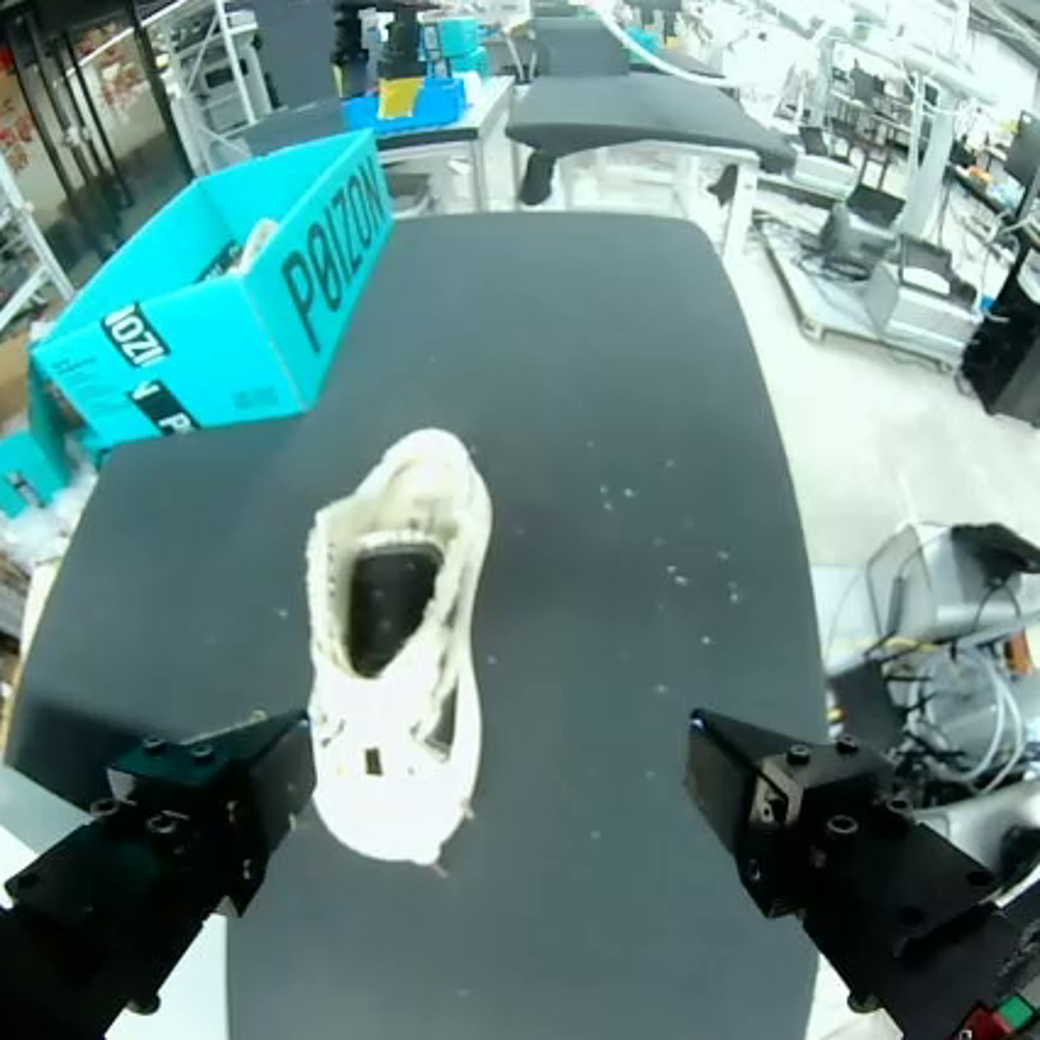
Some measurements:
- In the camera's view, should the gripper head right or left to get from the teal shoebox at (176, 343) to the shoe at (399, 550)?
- Right
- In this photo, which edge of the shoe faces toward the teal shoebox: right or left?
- Left
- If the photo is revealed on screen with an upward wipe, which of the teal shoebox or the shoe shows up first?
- The shoe
